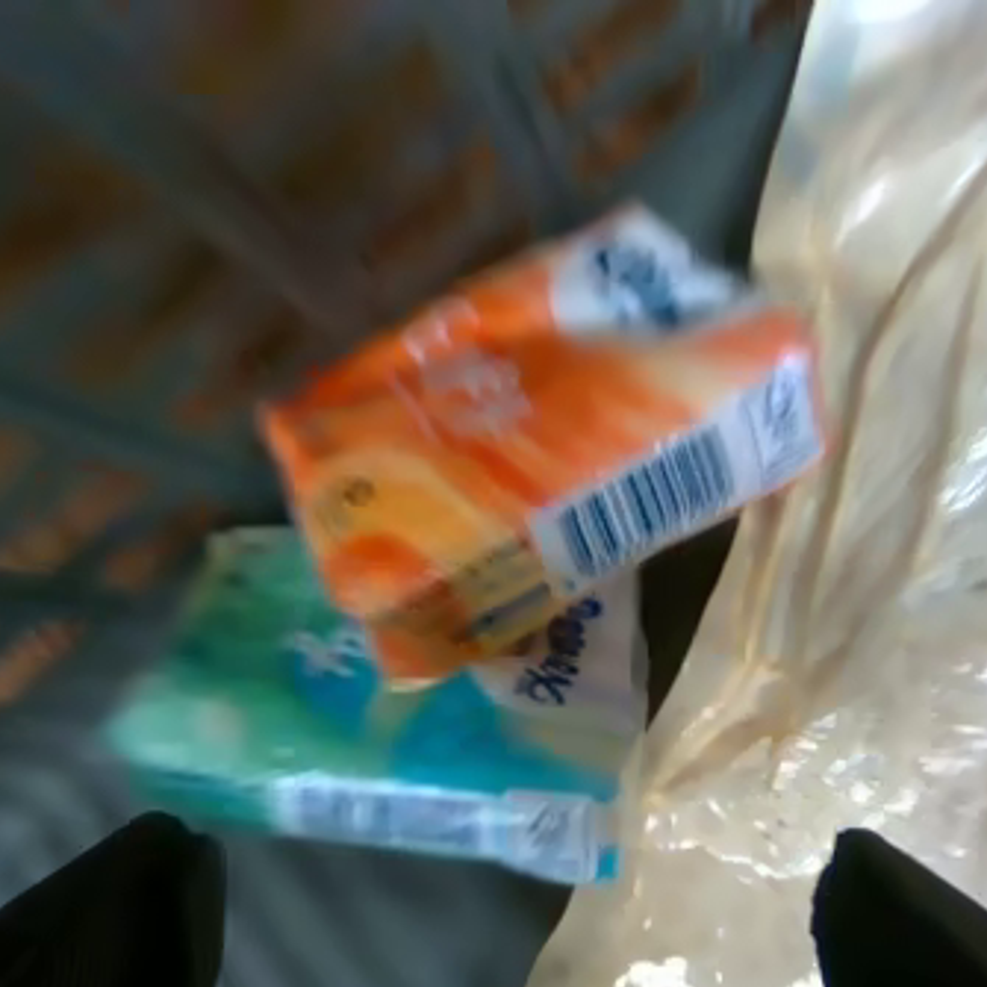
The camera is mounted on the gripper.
Q: Pushing a blind up over this picture from the bottom, which disappears first: the teal packet at (x=464, y=767) or the orange packet at (x=575, y=411)?
A: the teal packet
Q: If the photo were flipped upside down, which of the teal packet at (x=464, y=767) or the orange packet at (x=575, y=411) would end up nearer the top edge?
A: the teal packet
